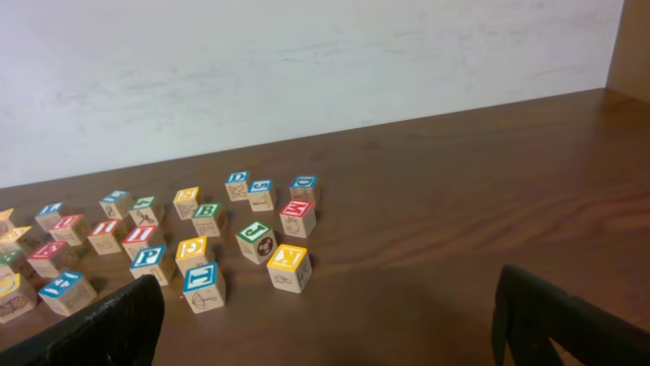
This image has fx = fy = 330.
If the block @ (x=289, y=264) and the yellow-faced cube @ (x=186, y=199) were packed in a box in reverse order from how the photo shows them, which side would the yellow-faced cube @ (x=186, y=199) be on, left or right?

right

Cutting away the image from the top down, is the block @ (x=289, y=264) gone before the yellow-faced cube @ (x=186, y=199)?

no

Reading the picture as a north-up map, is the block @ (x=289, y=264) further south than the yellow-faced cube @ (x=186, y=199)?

yes

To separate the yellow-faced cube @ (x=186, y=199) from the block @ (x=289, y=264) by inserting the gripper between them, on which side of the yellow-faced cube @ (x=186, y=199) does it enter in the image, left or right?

right

